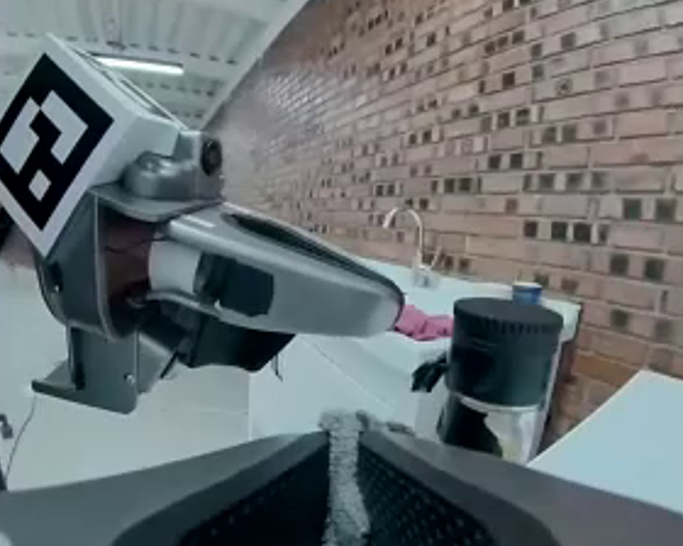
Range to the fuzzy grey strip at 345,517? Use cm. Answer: About 9.9 centimeters
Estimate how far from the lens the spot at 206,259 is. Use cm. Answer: About 13.4 centimeters
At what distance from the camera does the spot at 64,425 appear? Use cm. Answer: About 167.6 centimeters
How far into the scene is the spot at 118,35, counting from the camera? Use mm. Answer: About 3038 millimeters
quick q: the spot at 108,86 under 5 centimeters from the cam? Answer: Nope
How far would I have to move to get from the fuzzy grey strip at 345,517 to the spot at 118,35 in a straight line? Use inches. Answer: About 177.2 inches
